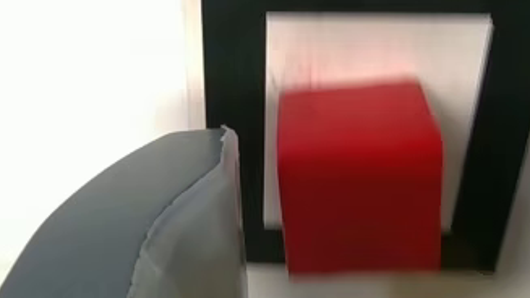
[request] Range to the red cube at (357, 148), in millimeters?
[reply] Roughly 150 millimeters
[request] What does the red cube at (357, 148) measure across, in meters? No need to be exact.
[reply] Roughly 0.04 meters
